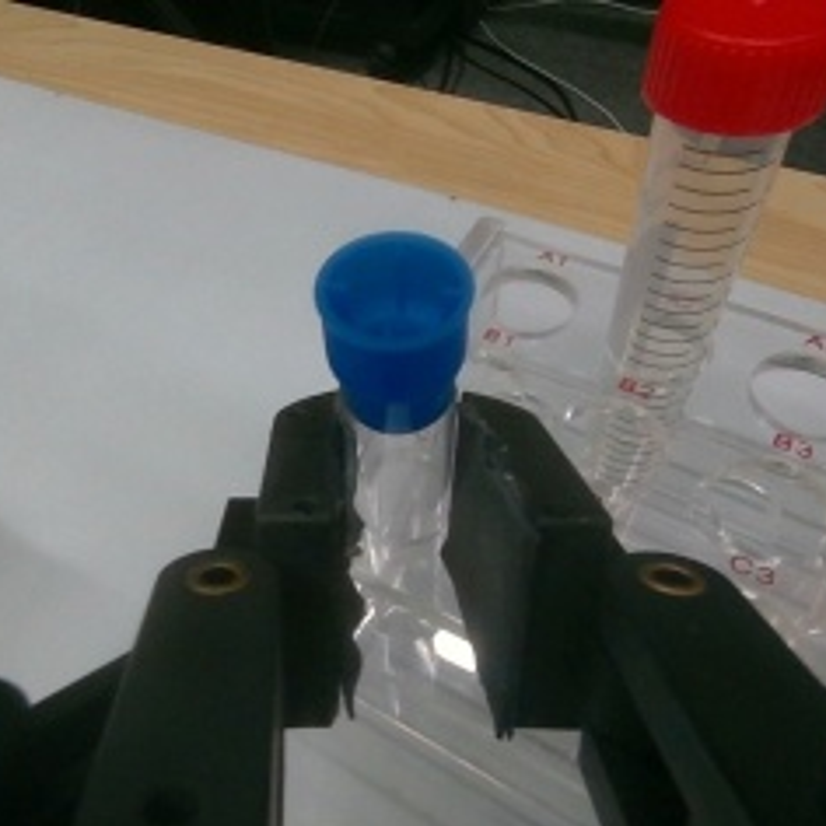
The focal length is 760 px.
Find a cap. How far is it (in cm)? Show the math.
Pixel: (393, 285)
Edge pixels: (323, 332), (467, 332)
Size in pixels = 467 − 323 = 144 px
True size ≈ 1.3 cm
Distance = focal length × true size / size in pixels = 760 × 1.3 / 144 = 6.9 cm
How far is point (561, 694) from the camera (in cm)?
7.9
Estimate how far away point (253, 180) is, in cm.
29.4
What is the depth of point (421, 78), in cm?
152.0
